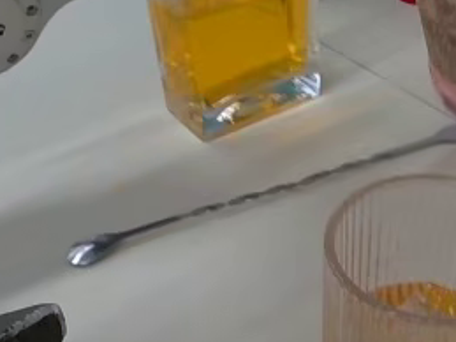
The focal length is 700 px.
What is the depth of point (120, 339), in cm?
31.2
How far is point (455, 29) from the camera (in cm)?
27.5
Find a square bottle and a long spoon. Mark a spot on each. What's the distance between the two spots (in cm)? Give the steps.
Square bottle: at (233, 41), depth ≈ 39.5 cm
Long spoon: at (90, 252), depth ≈ 35.2 cm
Gap across the image ≈ 14.2 cm
Depth gap = 39.5 − 35.2 = 4.3 cm
Total distance = √(gap across the image² + depth gap²) = √(14.2² + 4.3²) = 14.8 cm
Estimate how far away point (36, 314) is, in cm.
9.2
